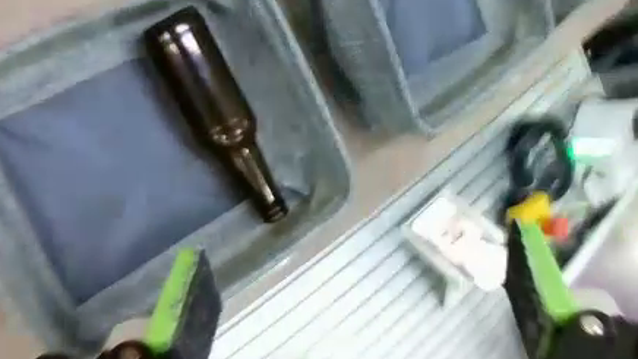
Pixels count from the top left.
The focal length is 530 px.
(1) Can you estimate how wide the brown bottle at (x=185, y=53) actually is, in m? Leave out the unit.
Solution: 0.047
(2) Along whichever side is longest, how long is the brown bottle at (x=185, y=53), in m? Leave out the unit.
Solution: 0.190
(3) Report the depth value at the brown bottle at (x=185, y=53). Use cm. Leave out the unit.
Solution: 40.2
